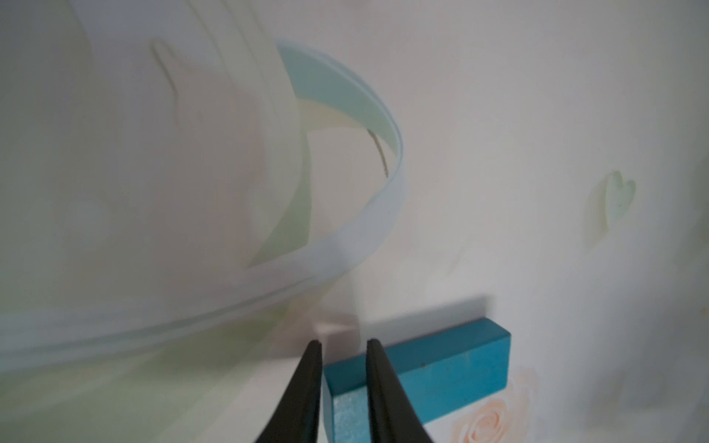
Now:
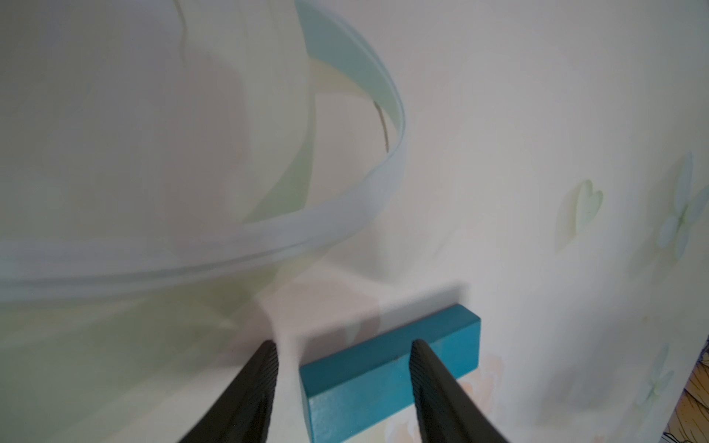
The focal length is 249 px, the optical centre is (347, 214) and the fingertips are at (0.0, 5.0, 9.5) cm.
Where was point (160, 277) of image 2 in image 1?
[177, 327]
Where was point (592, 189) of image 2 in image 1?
[622, 180]
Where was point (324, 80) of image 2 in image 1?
[313, 118]
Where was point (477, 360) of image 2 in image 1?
[509, 373]
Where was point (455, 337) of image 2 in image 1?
[482, 352]
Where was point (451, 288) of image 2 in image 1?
[475, 298]
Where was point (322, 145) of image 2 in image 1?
[319, 180]
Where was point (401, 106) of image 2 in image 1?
[396, 128]
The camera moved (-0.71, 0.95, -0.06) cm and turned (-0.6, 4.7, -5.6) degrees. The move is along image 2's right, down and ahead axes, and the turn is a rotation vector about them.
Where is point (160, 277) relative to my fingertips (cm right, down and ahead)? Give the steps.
Match in image 1: (177, 327)
Lens distortion: small, but non-square pixels can throw off triangulation
Depth ≈ 7.7 cm
Right of the camera = (x − centre x) × depth / focal length = (160 − 347) × 7.7 / 249 = -5.8 cm
Down from the camera = (y − centre y) × depth / focal length = (277 − 214) × 7.7 / 249 = 1.9 cm
Offset = (right, down, depth) − fingertips = (-5.8, 1.9, 7.7) − (0.0, 5.0, 9.5) = (-5.8, -3.1, -1.8) cm
Would closing now pinch that exact spot? no
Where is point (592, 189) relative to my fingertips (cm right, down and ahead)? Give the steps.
Match in image 1: (622, 180)
Lens distortion: small
Corrected for the turn = (622, 180) rotated by (0.6, -4.7, 5.6) degrees = (582, 204)
Parallax in y = 204 − 189 = 15 px
Pixels from centre = 204 − 214 = -10 px
Depth = (focal length × move down − pixels from centre × move ahead) / parallax = (249 × 0.95 − (-10) × (-0.06)) / 15 = (236.55 − 0.6) / 15 = 235.95 / 15 = 15.7 cm
Right of the camera ≈ 15.6 cm
Down from the camera ≈ -1.5 cm
Offset = (right, down, depth) − fingertips = (15.6, -1.5, 15.7) − (0.0, 5.0, 9.5) = (15.6, -6.5, 6.2) cm
Would closing now pinch that exact spot? no
